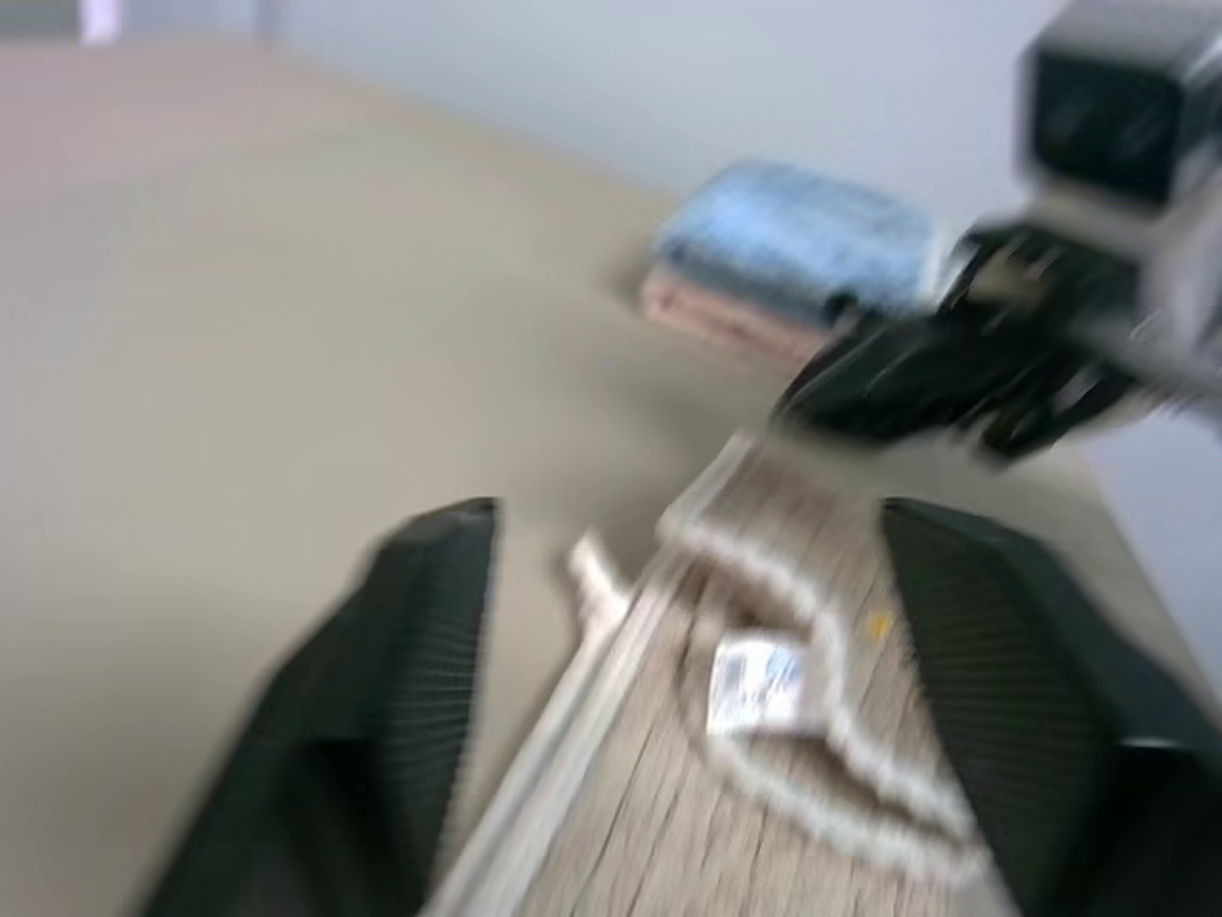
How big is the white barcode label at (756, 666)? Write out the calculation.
Actual span: about 2.7 cm
Opposite edges: (755, 729), (758, 632)
Span in the image = sqrt((758 - 755)^2 + (729 - 632)^2) = 97 px
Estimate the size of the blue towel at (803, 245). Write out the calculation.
Actual span: about 14.1 cm
Opposite edges: (680, 209), (931, 283)
Span in the image = sqrt((931 - 680)^2 + (283 - 209)^2) = 262 px
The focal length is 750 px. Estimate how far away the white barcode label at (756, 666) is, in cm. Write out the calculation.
Depth = focal length * actual span / span in the image = 750 * 2.7 / 97 = 20.9 cm
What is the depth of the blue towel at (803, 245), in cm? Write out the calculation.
Depth = focal length * actual span / span in the image = 750 * 14.1 / 262 = 40.4 cm
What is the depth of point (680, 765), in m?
0.200
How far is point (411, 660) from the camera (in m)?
0.067
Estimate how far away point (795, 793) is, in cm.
20.0
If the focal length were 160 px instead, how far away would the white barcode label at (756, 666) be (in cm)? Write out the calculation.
Depth = focal length * actual span / span in the image = 160 * 2.7 / 97 = 4.5 cm
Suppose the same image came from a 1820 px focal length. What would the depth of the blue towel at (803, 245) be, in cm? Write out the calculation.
Depth = focal length * actual span / span in the image = 1820 * 14.1 / 262 = 97.9 cm
